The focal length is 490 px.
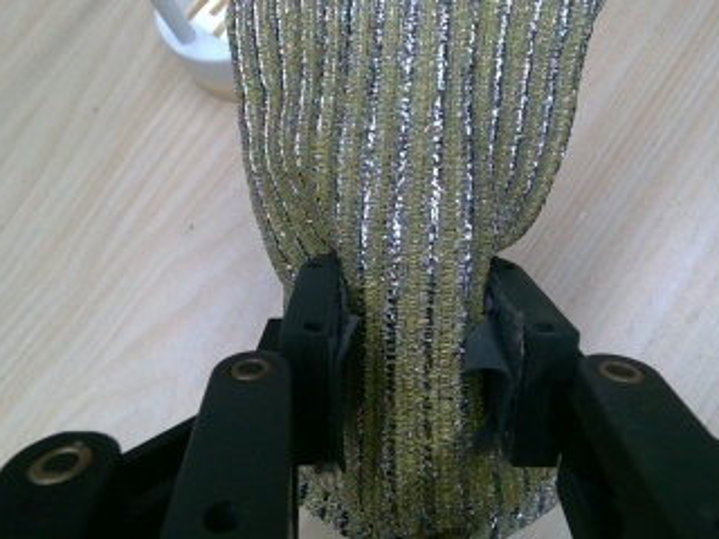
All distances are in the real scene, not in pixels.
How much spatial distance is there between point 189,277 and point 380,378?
0.418 feet

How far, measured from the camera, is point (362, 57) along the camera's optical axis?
0.089 metres

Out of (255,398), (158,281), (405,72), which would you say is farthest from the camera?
(158,281)

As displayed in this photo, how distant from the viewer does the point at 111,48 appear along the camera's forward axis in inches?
9.04

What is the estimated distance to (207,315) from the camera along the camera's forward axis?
0.189 m

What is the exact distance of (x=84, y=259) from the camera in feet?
0.668

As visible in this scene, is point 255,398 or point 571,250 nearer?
point 255,398

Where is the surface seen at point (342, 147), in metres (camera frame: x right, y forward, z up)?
(-0.003, 0.092, 0.023)

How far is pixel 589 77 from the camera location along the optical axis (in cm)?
18.7

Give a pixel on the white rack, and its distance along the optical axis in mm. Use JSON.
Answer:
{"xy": [187, 39], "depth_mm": 187}

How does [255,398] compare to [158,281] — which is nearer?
[255,398]

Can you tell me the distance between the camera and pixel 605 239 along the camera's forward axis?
171mm

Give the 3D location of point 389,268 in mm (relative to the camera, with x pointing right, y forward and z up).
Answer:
(6, 89, 0)

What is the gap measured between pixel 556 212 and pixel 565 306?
3.5 cm

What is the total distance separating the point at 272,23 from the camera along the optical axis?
0.096 metres

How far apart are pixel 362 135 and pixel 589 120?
0.430ft

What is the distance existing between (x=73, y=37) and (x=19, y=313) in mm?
135

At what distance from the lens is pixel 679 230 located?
168 millimetres
